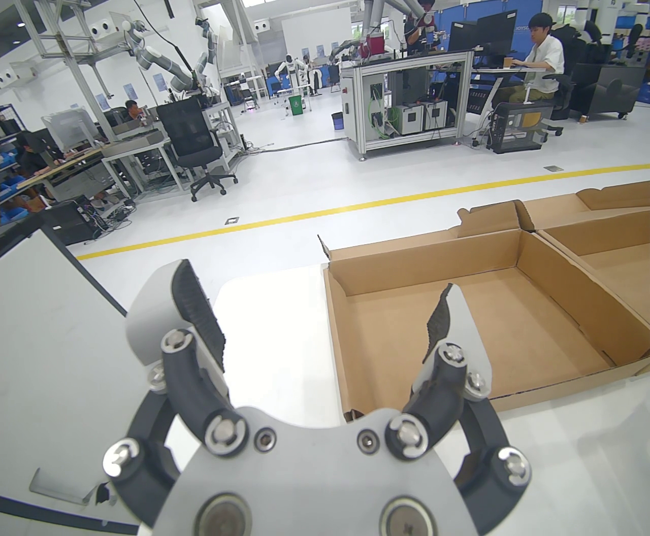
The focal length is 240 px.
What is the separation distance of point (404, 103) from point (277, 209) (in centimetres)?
206.0

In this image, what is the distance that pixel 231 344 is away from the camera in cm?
38.2

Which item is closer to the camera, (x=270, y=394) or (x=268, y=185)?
(x=270, y=394)

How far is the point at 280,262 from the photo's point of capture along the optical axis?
167.4 cm

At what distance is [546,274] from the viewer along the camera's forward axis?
332mm

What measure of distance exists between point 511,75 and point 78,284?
3.69 meters

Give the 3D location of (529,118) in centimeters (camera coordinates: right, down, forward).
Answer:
(217.9, -157.1, 230.0)

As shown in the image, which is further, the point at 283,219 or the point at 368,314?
the point at 283,219

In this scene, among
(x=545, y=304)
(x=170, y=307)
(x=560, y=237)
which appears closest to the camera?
(x=170, y=307)

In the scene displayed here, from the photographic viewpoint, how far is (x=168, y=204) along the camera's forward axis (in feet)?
9.52

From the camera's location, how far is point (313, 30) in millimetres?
4730

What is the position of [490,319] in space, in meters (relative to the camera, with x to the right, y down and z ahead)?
(0.241, 0.066, 0.327)

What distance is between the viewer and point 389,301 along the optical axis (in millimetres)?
384

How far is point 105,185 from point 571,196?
14.526 feet

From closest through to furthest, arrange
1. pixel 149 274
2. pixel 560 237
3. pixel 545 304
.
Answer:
pixel 545 304 → pixel 560 237 → pixel 149 274

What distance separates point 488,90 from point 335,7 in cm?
397.2

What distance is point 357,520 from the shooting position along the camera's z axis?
1.78 inches

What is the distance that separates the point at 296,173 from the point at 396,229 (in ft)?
5.42

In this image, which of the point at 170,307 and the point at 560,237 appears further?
the point at 560,237

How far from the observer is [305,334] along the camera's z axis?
377mm

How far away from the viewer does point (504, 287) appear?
364mm

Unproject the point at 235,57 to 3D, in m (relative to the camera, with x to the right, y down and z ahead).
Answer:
(-1.777, -4.720, 5.084)

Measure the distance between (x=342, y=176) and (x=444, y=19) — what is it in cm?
246.0
